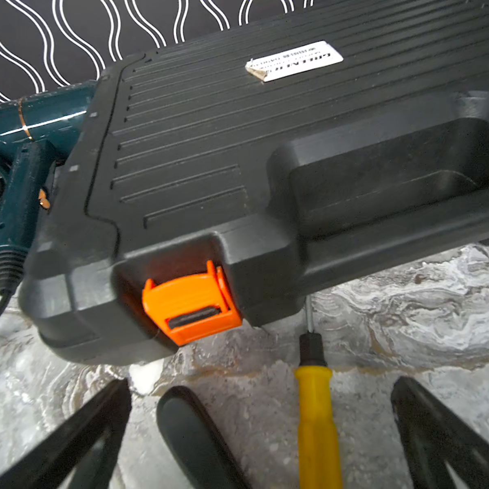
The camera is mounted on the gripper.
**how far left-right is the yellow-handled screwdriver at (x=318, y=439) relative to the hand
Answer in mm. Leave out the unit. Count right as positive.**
22

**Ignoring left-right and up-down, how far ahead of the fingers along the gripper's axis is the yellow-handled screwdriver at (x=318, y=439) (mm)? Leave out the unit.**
5

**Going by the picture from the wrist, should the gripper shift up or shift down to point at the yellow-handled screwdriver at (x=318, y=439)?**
down

